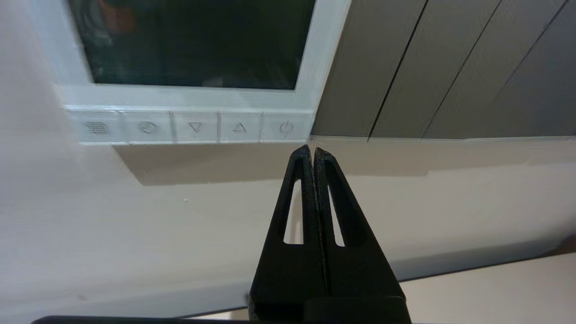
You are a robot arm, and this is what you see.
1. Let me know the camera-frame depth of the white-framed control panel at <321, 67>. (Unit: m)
0.105 m.
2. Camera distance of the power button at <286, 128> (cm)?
12.1 cm.
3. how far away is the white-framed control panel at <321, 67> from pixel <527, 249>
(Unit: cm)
44.0 cm.
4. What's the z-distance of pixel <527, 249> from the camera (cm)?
38.5 cm.
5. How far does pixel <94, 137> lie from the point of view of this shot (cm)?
10.3 cm.
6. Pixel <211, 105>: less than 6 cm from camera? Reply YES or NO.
NO.
